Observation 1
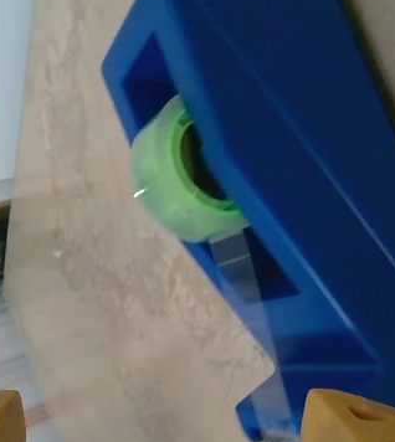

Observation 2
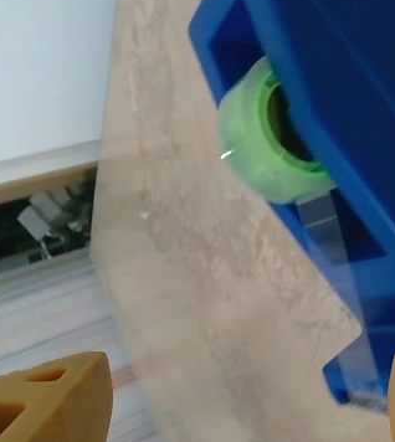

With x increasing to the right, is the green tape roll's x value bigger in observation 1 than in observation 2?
no
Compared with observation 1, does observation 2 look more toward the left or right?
left
